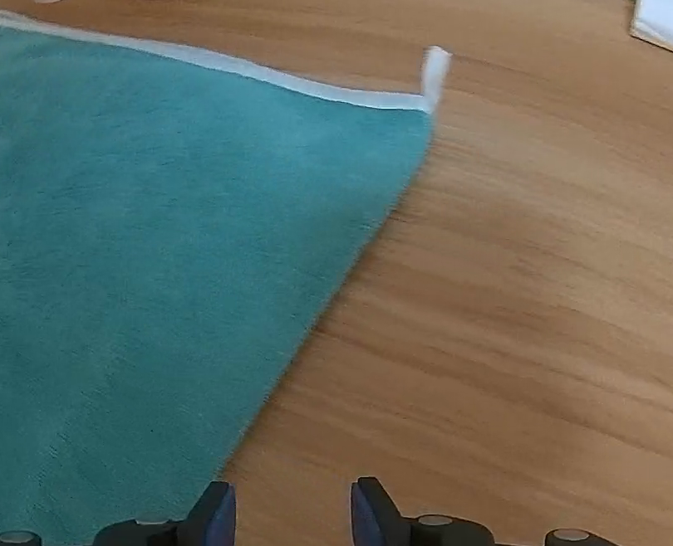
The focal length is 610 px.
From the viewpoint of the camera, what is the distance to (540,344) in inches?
8.22

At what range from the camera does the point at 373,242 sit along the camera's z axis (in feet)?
0.771

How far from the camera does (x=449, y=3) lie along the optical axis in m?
0.309

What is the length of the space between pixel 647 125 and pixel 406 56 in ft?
0.395

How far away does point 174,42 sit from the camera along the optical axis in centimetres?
31.4

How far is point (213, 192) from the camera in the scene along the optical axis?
0.251 meters

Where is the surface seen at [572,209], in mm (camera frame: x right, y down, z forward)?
(96, -28, 236)

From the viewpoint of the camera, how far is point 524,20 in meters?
0.299

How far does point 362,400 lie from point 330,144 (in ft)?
0.366

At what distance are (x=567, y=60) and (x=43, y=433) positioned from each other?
29.2 cm

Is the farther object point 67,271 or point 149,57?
point 149,57

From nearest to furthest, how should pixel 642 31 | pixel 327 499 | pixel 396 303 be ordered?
1. pixel 327 499
2. pixel 396 303
3. pixel 642 31

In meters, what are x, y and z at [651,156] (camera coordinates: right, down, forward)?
(0.142, -0.056, 0.248)

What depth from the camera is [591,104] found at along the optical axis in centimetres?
26.5

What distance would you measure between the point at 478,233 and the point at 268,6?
0.186 m

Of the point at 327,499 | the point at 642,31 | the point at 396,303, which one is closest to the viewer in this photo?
the point at 327,499

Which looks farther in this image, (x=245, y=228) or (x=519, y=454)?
(x=245, y=228)

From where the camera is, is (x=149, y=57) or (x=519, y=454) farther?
(x=149, y=57)

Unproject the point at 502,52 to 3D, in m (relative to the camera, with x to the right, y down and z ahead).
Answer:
(0.084, -0.112, 0.286)

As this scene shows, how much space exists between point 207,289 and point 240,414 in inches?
2.04

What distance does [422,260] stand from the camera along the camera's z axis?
230mm

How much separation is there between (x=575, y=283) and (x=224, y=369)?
0.439ft

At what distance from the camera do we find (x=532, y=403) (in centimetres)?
19.8
